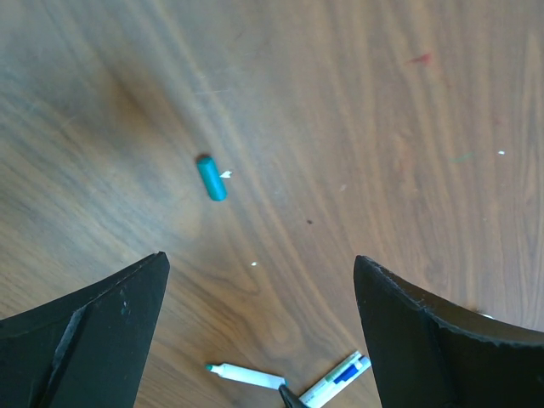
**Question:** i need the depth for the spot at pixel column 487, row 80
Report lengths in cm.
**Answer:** 31.9 cm.

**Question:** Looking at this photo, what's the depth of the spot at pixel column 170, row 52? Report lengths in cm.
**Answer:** 19.7 cm.

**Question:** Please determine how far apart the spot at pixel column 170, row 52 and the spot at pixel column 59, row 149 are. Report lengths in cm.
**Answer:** 8.7 cm.

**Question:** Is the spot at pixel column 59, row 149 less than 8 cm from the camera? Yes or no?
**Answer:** No.

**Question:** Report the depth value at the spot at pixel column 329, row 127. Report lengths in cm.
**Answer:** 26.5 cm.

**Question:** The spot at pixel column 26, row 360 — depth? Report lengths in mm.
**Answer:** 64 mm.

